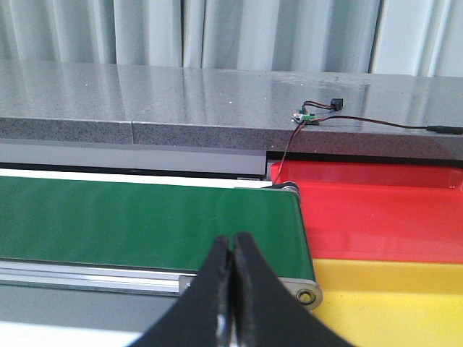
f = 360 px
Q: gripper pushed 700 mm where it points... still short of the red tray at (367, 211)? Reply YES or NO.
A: NO.
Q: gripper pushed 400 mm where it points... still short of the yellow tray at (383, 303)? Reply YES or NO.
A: NO.
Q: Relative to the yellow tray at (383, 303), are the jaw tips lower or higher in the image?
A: Higher.
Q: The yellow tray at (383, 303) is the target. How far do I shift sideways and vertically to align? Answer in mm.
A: Right 147 mm, down 181 mm.
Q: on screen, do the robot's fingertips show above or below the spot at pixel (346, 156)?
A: Below.
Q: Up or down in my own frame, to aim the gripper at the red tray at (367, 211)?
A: Down.
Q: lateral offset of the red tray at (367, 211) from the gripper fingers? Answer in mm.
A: Right 193 mm.
